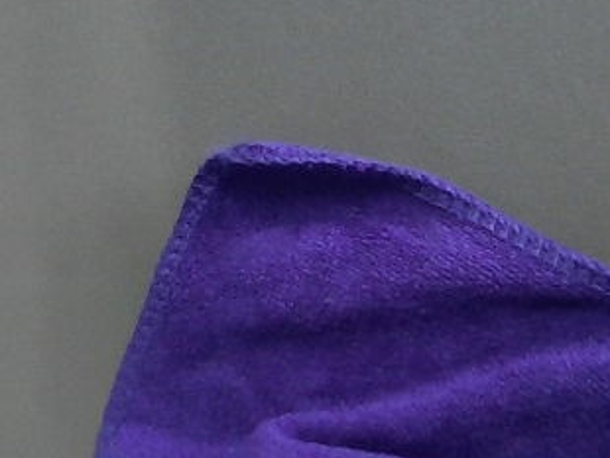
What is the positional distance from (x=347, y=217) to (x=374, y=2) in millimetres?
51

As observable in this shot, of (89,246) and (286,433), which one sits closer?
(286,433)

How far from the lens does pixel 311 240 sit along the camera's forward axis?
21.3 centimetres

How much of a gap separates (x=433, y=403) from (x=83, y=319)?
88mm

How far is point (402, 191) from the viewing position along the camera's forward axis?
0.211m

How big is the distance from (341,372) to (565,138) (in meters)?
0.076

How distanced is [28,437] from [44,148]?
0.072m

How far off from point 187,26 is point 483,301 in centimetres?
9.6

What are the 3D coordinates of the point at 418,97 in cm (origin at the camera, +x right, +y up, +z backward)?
(2.7, 3.1, -21.5)

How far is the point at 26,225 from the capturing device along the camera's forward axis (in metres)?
0.228

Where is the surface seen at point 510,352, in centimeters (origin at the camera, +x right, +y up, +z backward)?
(4.7, -2.8, -20.6)

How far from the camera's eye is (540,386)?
0.657 feet

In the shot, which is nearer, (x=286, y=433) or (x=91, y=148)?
(x=286, y=433)

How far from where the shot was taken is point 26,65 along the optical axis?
22.8cm

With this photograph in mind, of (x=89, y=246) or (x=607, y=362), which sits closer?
(x=607, y=362)

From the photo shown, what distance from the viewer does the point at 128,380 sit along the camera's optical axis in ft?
0.727

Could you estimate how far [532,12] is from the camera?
21.1 centimetres

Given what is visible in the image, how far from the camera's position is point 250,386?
21.7 cm

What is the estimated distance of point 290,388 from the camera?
0.216 meters

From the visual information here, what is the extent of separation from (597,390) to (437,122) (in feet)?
0.234

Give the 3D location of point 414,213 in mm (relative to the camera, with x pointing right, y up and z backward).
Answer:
(25, 4, -211)
